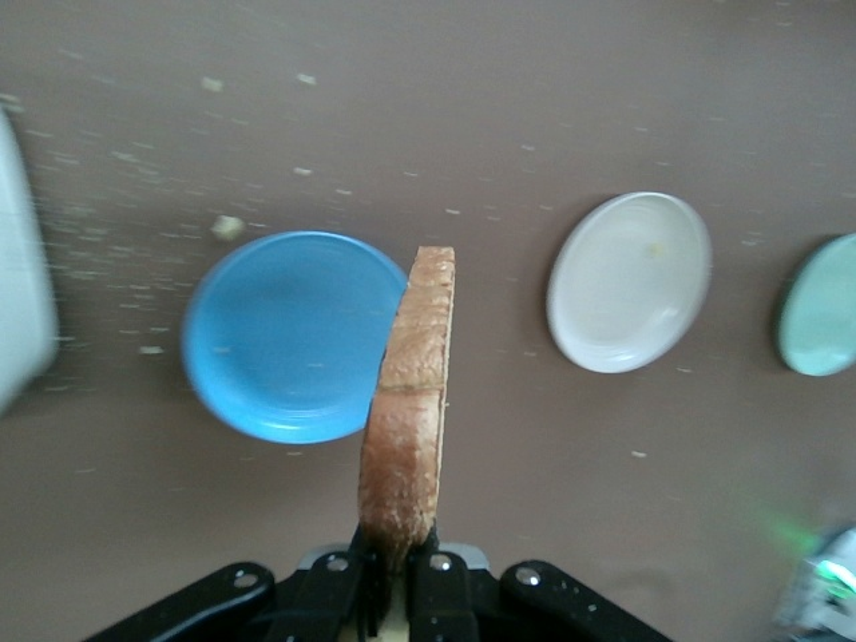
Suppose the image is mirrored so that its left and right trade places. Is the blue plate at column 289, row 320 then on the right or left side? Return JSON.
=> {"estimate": "right"}
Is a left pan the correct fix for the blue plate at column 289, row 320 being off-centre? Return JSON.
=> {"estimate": "yes"}
